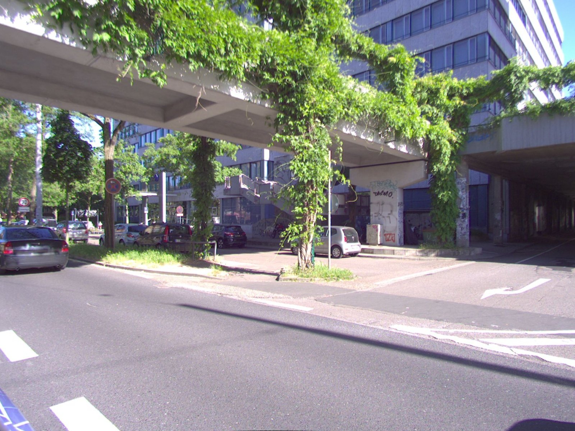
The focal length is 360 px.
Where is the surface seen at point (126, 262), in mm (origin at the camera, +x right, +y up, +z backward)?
(-5651, -1614, -12411)

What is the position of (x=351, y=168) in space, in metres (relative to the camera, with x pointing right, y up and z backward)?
(3.71, 2.62, -20.91)

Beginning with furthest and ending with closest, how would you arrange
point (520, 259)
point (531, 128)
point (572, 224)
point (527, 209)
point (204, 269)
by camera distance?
point (572, 224), point (527, 209), point (520, 259), point (531, 128), point (204, 269)

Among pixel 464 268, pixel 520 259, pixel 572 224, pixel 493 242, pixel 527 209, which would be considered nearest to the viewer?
pixel 464 268

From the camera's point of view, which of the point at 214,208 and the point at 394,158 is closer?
the point at 214,208

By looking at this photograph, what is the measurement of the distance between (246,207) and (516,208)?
25.8 m

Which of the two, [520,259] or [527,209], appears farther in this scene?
[527,209]

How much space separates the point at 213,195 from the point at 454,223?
11.6 metres

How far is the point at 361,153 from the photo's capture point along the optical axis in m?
19.4

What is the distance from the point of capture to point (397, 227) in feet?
62.5

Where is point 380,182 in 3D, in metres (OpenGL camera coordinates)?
(5.06, 1.73, -19.71)

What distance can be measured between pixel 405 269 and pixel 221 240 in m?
12.3

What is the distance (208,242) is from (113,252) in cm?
363

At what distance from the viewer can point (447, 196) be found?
17462mm

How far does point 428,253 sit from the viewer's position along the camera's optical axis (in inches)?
677

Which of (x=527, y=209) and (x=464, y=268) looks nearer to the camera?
(x=464, y=268)

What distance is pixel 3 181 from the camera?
104 ft

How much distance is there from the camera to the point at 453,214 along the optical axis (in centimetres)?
1770

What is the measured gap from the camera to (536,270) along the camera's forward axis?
42.4 ft

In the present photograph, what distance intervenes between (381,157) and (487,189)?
504 inches

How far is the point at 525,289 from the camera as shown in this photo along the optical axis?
8.78 meters

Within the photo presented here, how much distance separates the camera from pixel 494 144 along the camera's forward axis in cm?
1748

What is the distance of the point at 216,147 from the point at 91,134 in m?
16.4
